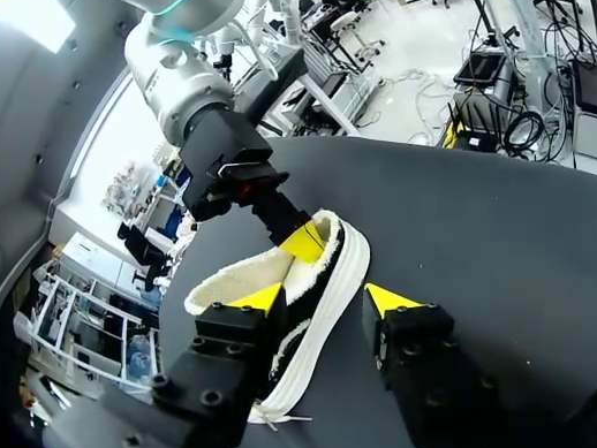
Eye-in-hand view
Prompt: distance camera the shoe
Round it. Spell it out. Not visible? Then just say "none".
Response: Twenty centimetres

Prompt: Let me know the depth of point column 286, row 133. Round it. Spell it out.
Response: Two hundred twenty centimetres

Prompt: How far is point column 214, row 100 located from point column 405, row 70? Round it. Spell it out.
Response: Two hundred five centimetres

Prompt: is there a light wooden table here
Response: No

